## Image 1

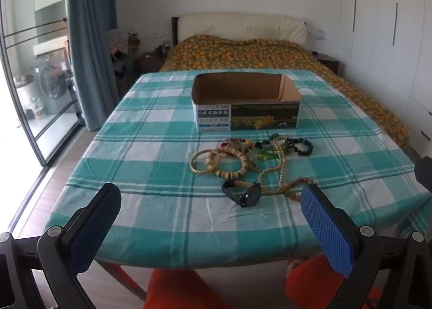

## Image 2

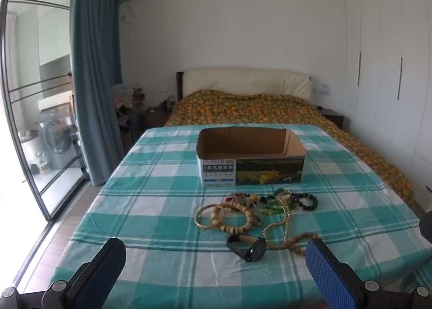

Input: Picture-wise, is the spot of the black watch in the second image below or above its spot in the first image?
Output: below
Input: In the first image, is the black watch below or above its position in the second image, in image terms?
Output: above
